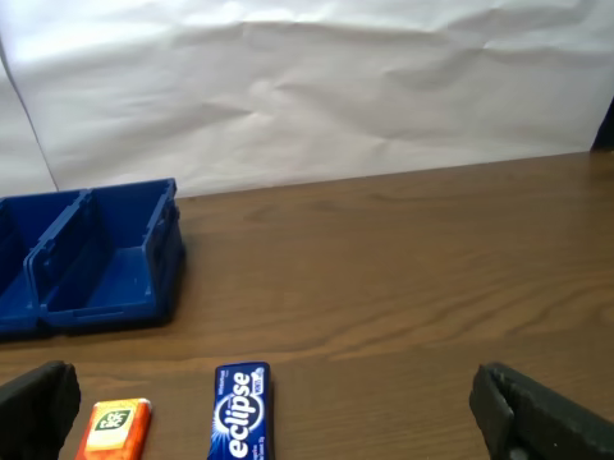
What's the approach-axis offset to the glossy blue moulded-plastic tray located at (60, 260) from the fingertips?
24.3 centimeters
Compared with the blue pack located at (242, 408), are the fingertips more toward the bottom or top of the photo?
top
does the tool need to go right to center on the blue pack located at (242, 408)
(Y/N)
N
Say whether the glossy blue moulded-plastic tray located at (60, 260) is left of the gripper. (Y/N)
Y
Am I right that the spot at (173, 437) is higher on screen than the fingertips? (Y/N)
N
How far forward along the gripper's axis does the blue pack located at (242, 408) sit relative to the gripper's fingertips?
10.8 centimeters
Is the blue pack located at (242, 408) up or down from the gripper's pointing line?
down
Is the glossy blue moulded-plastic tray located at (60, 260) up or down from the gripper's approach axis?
down
